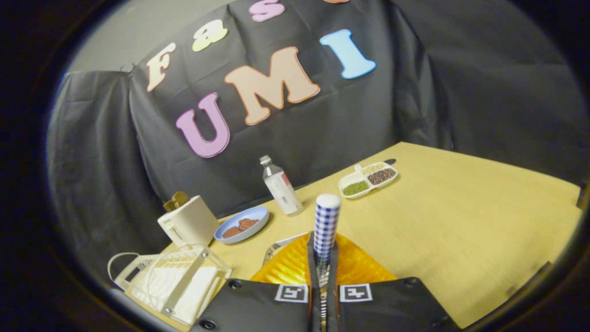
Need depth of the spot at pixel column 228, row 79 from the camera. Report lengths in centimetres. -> around 79.4 centimetres
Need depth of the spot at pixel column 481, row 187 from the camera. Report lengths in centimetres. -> around 19.7 centimetres
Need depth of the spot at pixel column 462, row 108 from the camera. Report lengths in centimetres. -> around 54.0 centimetres
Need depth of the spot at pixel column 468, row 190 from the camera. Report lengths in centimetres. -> around 21.6 centimetres
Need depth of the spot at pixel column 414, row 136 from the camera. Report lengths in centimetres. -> around 67.1 centimetres
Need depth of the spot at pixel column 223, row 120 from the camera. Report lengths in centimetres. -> around 84.8 centimetres
